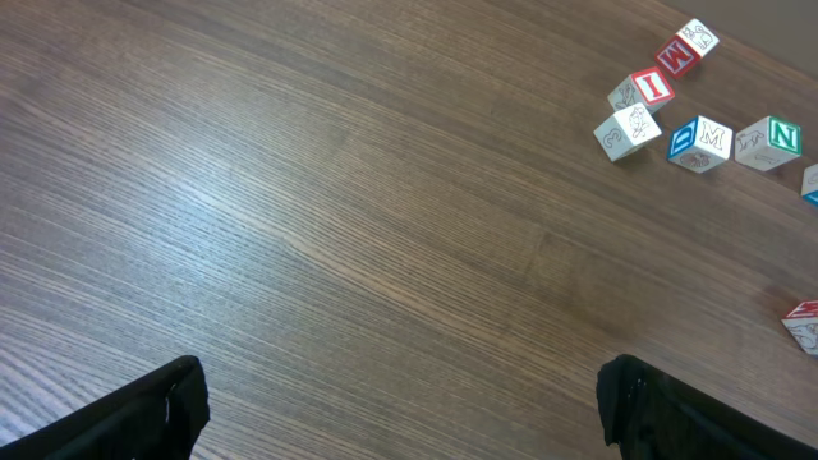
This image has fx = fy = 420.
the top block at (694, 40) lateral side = right
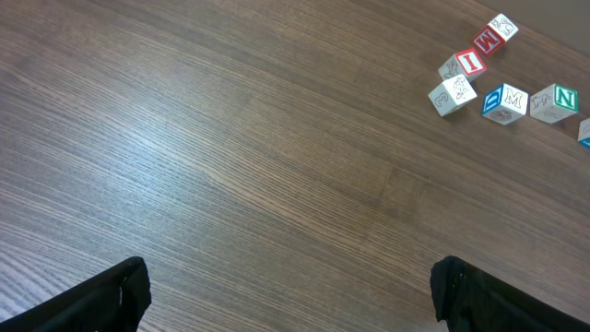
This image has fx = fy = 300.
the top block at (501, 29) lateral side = right
